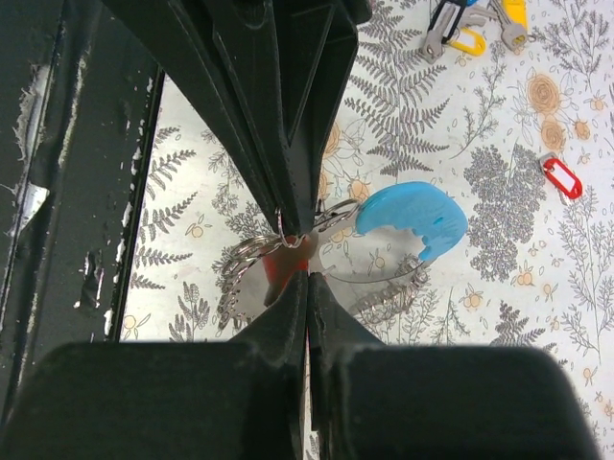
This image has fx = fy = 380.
Prompt: Estimate the distance between the camera and the spot at pixel (535,172). Report lengths in cm.
Response: 34.6 centimetres

Prompt: Estimate the distance between the camera and the spot at pixel (42,157). Report lengths in cm.
Response: 23.7 centimetres

Prompt: Estimate the distance between the camera and the spot at pixel (490,172). Report lengths in cm.
Response: 33.2 centimetres

Prompt: Estimate the distance between the camera and the spot at pixel (198,261). Report lengths in cm.
Response: 25.9 centimetres

